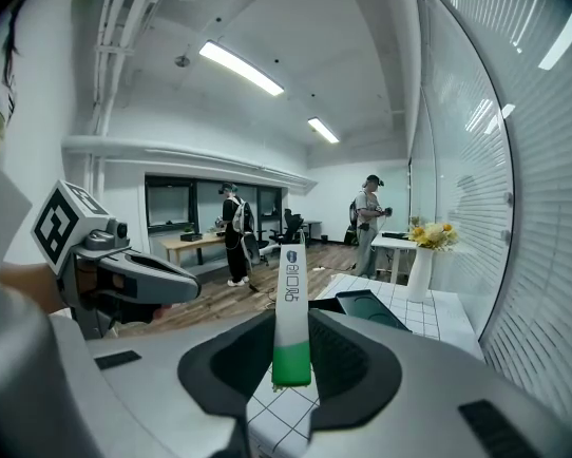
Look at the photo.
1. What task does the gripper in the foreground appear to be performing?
Picking up or placing a small packaged item.
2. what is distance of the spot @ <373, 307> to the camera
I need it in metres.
About 0.44 metres
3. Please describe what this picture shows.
A gripper with black fingers holds a slim white and green item above a white tiled table in a bright office, where a vase of flowers stands nearby and two people wearing headgear and backpacks stand in the background.
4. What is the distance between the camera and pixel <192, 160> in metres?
About 2.36 metres
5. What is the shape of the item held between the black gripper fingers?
It is a long, narrow rectangle.
